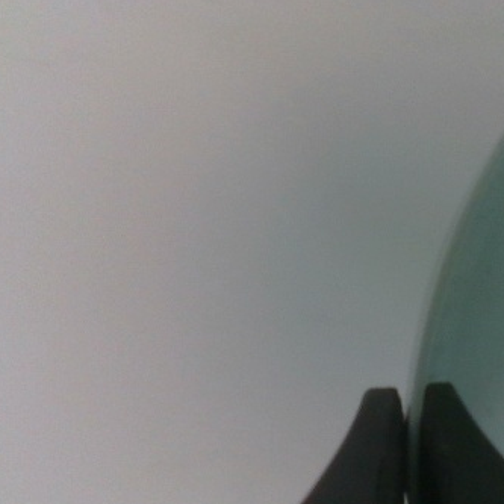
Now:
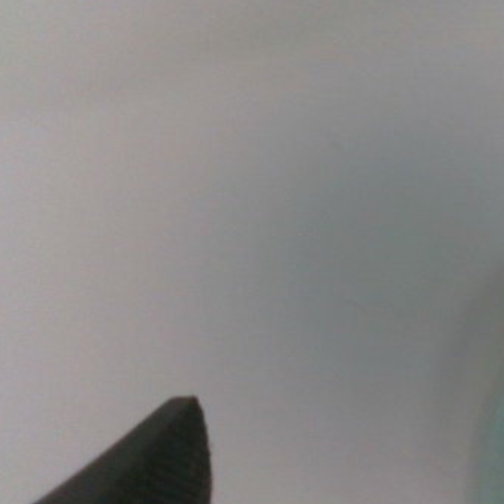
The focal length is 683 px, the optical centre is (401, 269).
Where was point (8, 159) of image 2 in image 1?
out of view
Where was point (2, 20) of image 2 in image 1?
out of view
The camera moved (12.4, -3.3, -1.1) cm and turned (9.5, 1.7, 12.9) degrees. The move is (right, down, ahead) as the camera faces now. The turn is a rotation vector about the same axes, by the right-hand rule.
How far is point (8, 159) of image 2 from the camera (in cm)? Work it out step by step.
Match in image 1: out of view, so can't triangulate
Depth ≈ 26.3 cm
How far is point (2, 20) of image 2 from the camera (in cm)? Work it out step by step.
Match in image 1: out of view, so can't triangulate
Depth ≈ 27.5 cm
